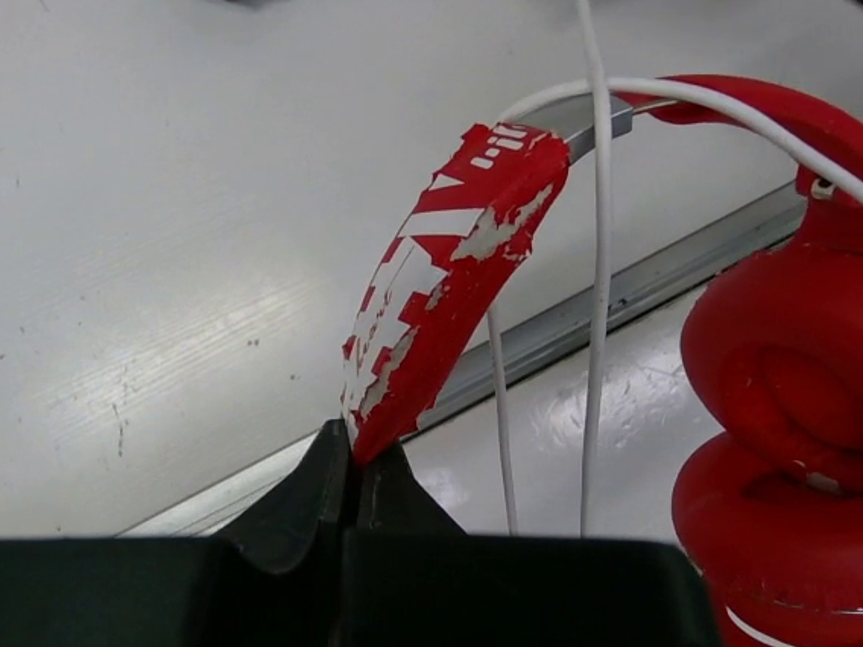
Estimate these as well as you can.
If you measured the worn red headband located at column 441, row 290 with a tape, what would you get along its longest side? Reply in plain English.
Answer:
I'd say 65 mm.
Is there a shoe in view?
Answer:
No
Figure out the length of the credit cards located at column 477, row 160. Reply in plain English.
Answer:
This photo doesn't show any credit cards.
